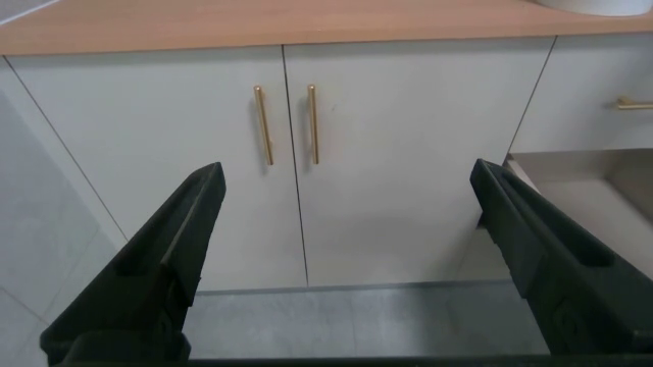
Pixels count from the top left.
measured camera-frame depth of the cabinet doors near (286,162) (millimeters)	632
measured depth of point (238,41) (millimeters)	465
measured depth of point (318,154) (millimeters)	623
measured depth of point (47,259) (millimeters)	564
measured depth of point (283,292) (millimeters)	1068
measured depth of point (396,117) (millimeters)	578
